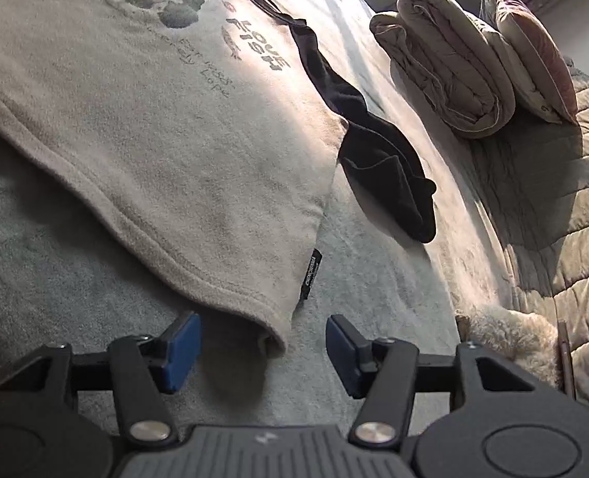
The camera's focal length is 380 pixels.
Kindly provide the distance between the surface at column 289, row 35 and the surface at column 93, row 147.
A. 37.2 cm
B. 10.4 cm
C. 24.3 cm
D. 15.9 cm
A. 37.2 cm
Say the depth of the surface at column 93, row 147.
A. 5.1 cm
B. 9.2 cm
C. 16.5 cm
C. 16.5 cm
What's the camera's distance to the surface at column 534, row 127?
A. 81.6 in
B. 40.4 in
B. 40.4 in
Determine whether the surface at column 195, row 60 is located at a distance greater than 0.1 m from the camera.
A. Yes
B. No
A. Yes
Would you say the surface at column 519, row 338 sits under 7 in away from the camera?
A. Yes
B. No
B. No
